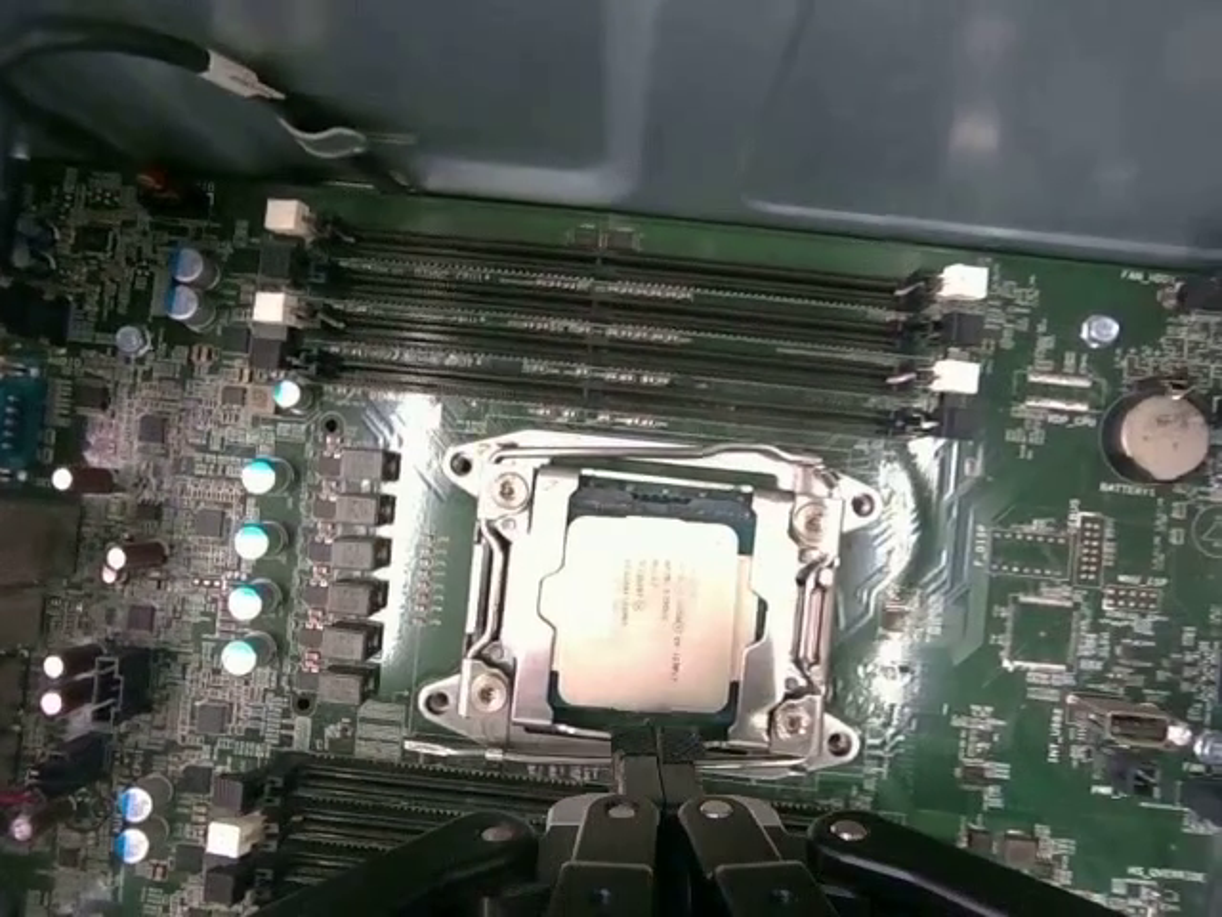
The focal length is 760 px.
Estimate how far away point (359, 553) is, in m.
0.173
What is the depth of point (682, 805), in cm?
11.8
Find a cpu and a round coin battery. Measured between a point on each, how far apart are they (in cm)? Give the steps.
Cpu: pixel (650, 616), depth ~ 17.0 cm
Round coin battery: pixel (1159, 432), depth ~ 17.2 cm
Offset in the image plane ~ 12.5 cm
Depth offset = 17.2 - 17.0 = 0.2 cm
Total distance = sqrt(offset in the image plane**2 + depth offset**2) = sqrt(12.5**2 + 0.2**2) = 12.5 cm
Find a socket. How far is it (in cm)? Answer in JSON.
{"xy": [501, 575], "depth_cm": 17.4}
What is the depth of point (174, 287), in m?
0.176
